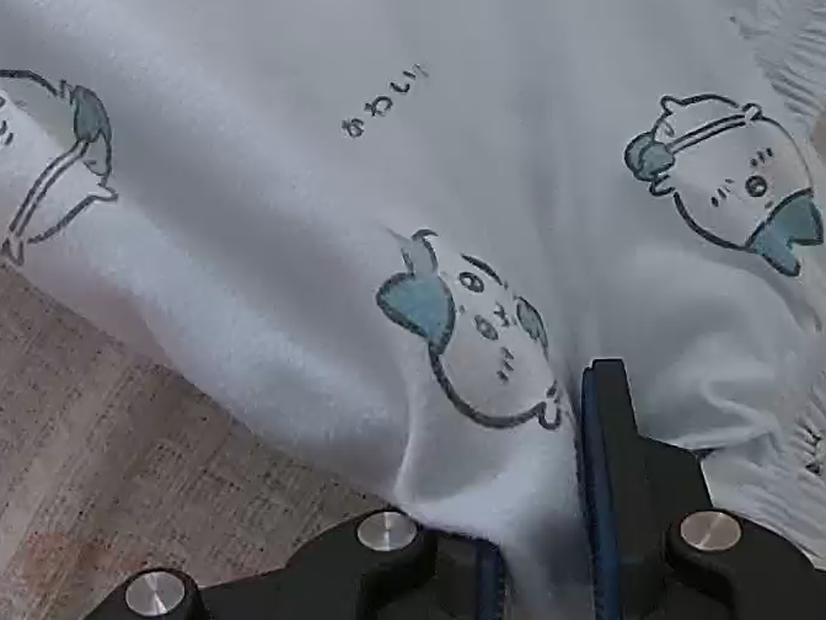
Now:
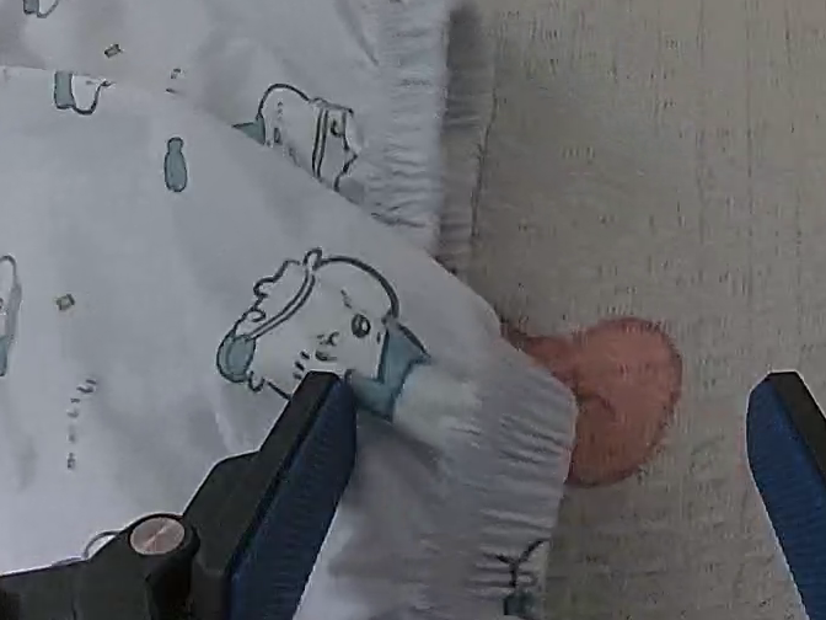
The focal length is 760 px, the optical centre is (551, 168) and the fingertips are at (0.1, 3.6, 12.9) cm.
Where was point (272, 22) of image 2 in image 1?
out of view
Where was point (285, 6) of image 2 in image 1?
out of view
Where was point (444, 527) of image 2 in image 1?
[795, 383]
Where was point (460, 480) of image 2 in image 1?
[815, 354]
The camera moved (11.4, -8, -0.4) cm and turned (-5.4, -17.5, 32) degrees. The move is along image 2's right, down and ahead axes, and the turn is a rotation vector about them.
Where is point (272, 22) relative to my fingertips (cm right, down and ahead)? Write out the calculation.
Match in image 1: out of view, so can't triangulate
Depth by eye ≈ 17.4 cm
Right of the camera ≈ -6.8 cm
Down from the camera ≈ -3.6 cm
From the fingertips = (right, down, depth) − fingertips = (-6.8, -3.6, 17.4) − (0.1, 3.6, 12.9) = (-6.9, -7.2, 4.5) cm
Would closing now pinch that exact spot? no
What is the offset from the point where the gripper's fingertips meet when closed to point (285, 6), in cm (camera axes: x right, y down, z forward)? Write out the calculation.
Match in image 1: out of view, so can't triangulate
Depth by eye ≈ 17.5 cm
Right of the camera ≈ -6.5 cm
Down from the camera ≈ -4.0 cm
From the fingertips = (right, down, depth) − fingertips = (-6.5, -4.0, 17.5) − (0.1, 3.6, 12.9) = (-6.6, -7.6, 4.6) cm
Would closing now pinch that exact spot? no
